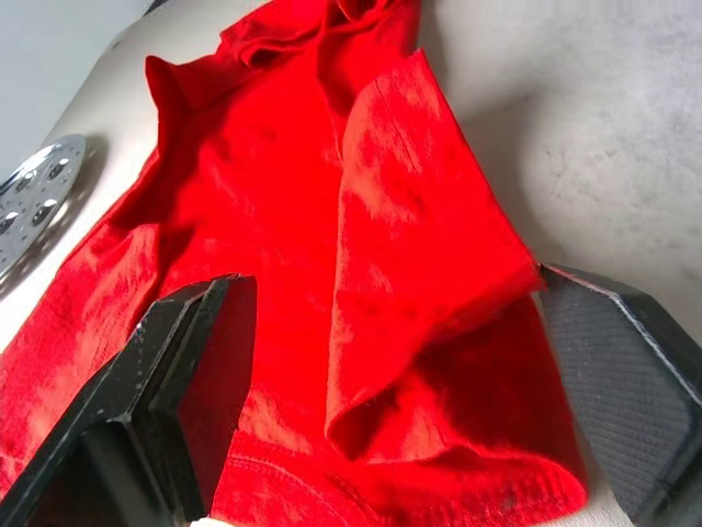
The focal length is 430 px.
<question>Find the real distance, not the image one, between pixel 455,181 and pixel 474,410. Answer in millimetres.</question>
<answer>About 63 millimetres, straight-line.</answer>
<question>Which is nearer to the camera, would you say: pixel 76,215 or pixel 261,273?</question>
<answer>Pixel 261,273 sits closer.</answer>
<question>Depth-wise, pixel 393,305 or pixel 192,350: which comes first?</question>
<answer>It's pixel 192,350.</answer>
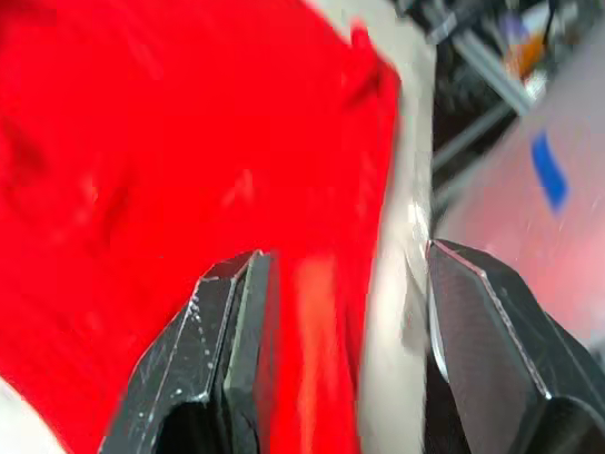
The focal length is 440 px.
<question>Find the real distance, not the image one, between pixel 363,272 and pixel 581,354. Answer in millimetres.</question>
<answer>About 171 millimetres, straight-line.</answer>
<question>Which is nearer to the camera, would you say: pixel 495,303 or pixel 301,233?</question>
<answer>Pixel 495,303 sits closer.</answer>
<question>Depth-wise, pixel 473,405 or pixel 338,252: which comes first?</question>
<answer>It's pixel 473,405.</answer>
